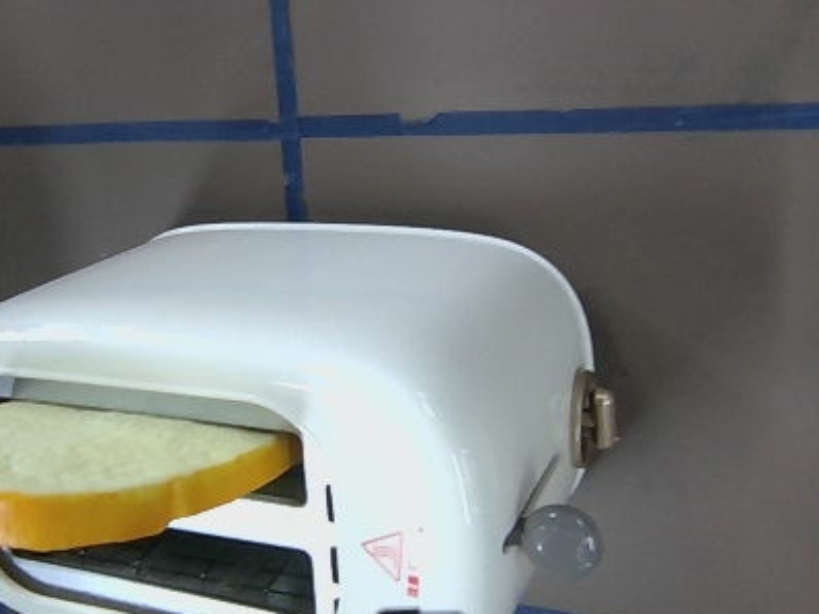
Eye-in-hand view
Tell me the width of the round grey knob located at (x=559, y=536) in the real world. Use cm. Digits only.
2.4
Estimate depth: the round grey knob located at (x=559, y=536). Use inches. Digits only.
11.4
